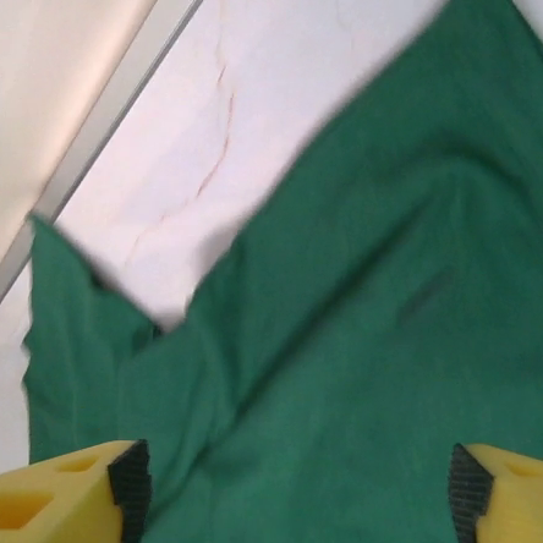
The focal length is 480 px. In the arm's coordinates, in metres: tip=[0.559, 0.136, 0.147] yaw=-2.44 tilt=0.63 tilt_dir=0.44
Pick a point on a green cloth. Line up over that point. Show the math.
Green cloth: at (440, 284)
Going straight down, the gripper lands at: (480, 299)
Gap right in the image ≈ -0.017 m
Gap up in the image ≈ 0.003 m
Image right, in the arm's axes = (cos(yaw), sin(yaw)) = (cos(-2.44), sin(-2.44)) = (-0.764, -0.645)
Image up, in the arm's axes = (-sin(yaw), cos(yaw)) = (0.645, -0.764)
Move = gap right × image right + gap up × image up = -0.017 × (-0.764, -0.645) + 0.003 × (0.645, -0.764) = (0.015, 0.009) m
Goal = tip + move = (0.559, 0.136) + (0.015, 0.009) = (0.574, 0.145) m
Length of the move = √(0.015² + 0.009²) = 0.017 m
Lined up before moving (within 0.02 m)? 0.017 < 0.02, so yes
